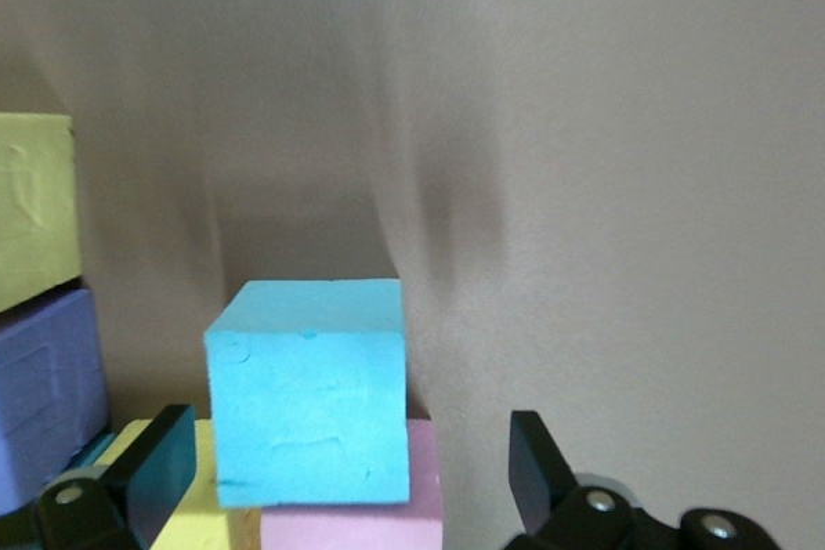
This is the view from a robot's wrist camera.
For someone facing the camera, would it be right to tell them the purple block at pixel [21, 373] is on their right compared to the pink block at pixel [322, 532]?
yes
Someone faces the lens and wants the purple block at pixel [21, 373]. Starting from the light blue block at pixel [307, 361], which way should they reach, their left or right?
right
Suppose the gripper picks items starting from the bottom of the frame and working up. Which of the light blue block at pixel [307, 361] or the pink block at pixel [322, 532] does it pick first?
the pink block
